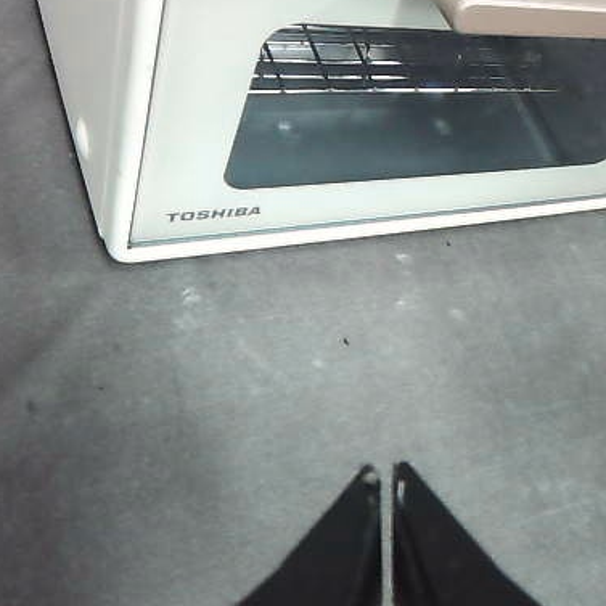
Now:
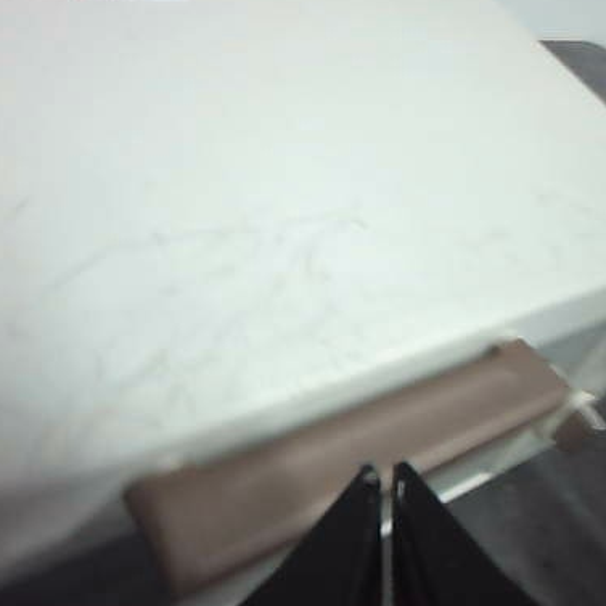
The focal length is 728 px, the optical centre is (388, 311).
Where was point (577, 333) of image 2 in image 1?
out of view
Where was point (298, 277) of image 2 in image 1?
out of view
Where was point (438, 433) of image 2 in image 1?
out of view
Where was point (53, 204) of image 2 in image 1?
out of view
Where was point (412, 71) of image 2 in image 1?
out of view
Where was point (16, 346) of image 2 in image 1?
out of view
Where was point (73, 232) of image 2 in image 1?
out of view
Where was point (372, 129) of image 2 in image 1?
out of view
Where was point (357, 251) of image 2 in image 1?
out of view
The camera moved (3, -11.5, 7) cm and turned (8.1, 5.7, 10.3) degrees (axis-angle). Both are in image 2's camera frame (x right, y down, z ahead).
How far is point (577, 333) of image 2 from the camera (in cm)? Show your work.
Same point in image 1: out of view, so can't triangulate
Depth ≈ 28.8 cm
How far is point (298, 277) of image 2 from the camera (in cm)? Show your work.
Same point in image 1: out of view, so can't triangulate
Depth ≈ 20.6 cm
